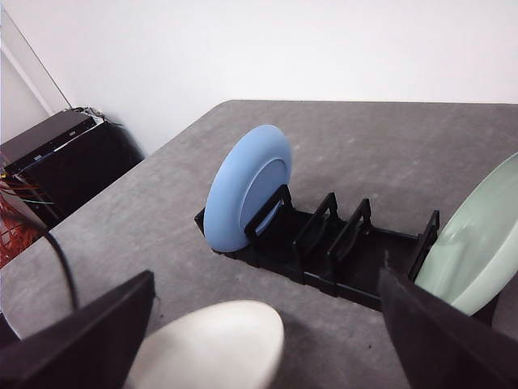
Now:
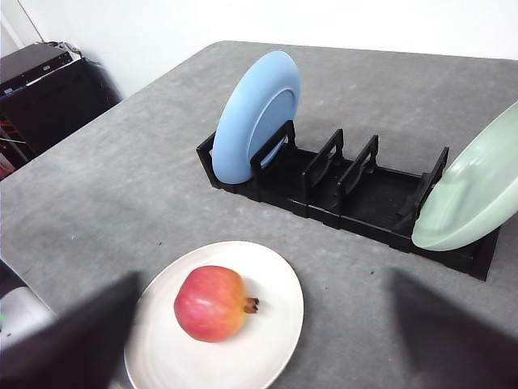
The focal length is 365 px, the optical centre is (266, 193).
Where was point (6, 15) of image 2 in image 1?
[36, 86]
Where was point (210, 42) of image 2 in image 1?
[219, 102]
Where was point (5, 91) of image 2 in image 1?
[34, 159]
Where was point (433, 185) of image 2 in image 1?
[428, 248]
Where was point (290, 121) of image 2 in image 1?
[284, 185]
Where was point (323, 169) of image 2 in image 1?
[318, 233]
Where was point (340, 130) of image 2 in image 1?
[331, 195]
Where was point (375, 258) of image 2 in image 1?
[373, 329]
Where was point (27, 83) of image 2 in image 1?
[54, 149]
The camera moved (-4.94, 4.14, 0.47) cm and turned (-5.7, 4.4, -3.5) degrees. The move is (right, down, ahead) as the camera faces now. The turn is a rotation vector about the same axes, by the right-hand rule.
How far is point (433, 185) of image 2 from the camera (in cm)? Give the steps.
Match in image 1: (428, 248)
Lens distortion: small
With the camera's turn undone = (428, 248) rotated by (5.7, -4.4, 3.5) degrees = (392, 219)
Parallax in x = 392 − 433 = -41 px
Pixels from centre = 392 − 266 = 126 px
Depth = (focal length × move right − pixels from centre × move ahead) / parallax = (365 × (-4.94) − 126 × 0.47) / (-41) = (-1803.1 − 59.22) / (-41) = -1862.32 / (-41) = 45.4 cm
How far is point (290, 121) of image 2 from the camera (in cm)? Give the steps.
Match in image 1: (284, 185)
Lens distortion: small
With the camera's turn undone = (284, 185) rotated by (5.7, -4.4, 3.5) degrees = (258, 149)
Parallax in x = 258 − 290 = -32 px
Pixels from centre = 258 − 266 = -8 px
Depth = (focal length × move right − pixels from centre × move ahead) / parallax = (365 × (-4.94) − (-8) × 0.47) / (-32) = (-1803.1 − (-3.76)) / (-32) = -1799.34 / (-32) = 56.2 cm
